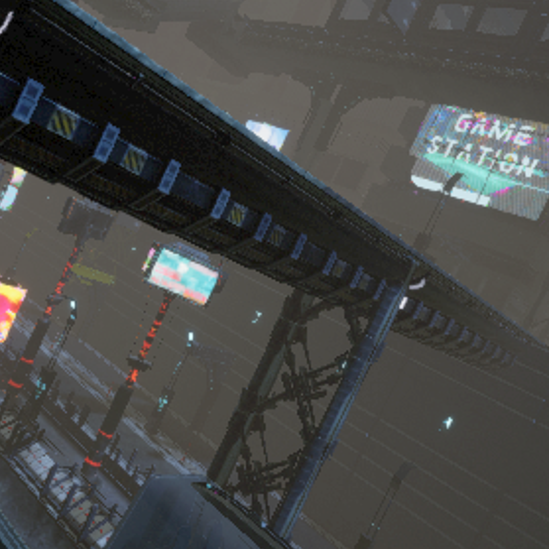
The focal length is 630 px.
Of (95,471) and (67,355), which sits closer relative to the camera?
(95,471)

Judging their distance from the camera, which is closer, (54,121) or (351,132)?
(54,121)

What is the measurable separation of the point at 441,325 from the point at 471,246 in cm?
2354

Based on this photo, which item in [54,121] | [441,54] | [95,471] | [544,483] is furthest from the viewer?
[441,54]

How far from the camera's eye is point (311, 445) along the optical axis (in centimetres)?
1704

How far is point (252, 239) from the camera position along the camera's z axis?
11.9m

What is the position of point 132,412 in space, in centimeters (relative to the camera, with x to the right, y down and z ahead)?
(-773, 738, 3324)

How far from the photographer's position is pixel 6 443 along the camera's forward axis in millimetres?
21986

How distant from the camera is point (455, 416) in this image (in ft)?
93.9

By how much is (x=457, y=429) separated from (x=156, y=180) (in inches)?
891

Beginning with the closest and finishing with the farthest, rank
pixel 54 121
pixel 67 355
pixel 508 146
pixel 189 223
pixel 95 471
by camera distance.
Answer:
pixel 54 121 < pixel 189 223 < pixel 95 471 < pixel 67 355 < pixel 508 146

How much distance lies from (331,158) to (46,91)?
154 ft

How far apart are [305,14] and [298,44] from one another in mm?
21970

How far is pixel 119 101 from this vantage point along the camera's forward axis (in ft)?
27.8

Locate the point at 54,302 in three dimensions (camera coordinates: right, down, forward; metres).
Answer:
(-9.64, 1.18, 26.47)

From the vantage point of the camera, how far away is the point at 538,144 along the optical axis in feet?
132

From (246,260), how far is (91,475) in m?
14.0

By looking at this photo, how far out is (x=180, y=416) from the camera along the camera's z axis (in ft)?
120

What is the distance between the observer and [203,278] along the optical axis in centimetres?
2285

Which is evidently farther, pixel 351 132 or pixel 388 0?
pixel 351 132

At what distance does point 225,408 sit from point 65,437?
1107 cm

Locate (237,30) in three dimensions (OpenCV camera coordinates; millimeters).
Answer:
(-2684, -16348, 41941)

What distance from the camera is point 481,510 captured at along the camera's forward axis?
2699 centimetres
